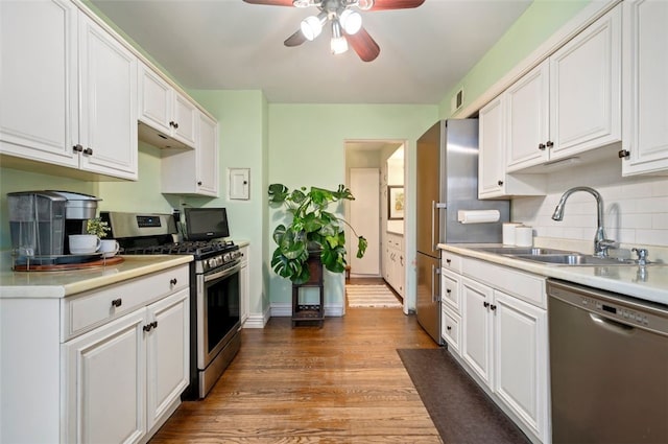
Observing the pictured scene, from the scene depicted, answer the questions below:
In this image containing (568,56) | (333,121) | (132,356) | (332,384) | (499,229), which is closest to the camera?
(132,356)

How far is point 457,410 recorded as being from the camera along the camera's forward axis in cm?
175

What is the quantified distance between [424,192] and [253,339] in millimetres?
2240

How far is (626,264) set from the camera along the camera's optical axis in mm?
1343

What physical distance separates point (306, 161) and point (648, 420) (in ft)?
10.6

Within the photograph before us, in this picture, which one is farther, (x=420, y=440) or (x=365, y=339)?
(x=365, y=339)

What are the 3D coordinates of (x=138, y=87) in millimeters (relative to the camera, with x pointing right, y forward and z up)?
(-1236, 1827, 850)

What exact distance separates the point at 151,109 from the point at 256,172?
1.28 metres

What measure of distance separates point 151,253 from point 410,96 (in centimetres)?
299

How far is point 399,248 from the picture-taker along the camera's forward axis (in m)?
4.19

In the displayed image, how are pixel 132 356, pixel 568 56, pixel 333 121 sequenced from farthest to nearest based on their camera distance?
1. pixel 333 121
2. pixel 568 56
3. pixel 132 356

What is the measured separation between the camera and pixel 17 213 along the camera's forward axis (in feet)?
4.22

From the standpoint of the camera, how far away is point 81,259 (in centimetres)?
134

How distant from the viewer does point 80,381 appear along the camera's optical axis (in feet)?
3.39

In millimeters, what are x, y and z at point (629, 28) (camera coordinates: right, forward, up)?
(1242, 1214, 810)

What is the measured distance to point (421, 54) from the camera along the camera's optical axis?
248 cm

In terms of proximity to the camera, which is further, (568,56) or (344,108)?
(344,108)

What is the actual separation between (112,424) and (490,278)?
2012mm

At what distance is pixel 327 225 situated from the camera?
3078 millimetres

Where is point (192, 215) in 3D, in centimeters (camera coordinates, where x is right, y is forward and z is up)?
(-134, 274, 6)

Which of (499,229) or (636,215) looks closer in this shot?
(636,215)

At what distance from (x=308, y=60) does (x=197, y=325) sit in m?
2.30

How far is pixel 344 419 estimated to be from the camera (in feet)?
5.47
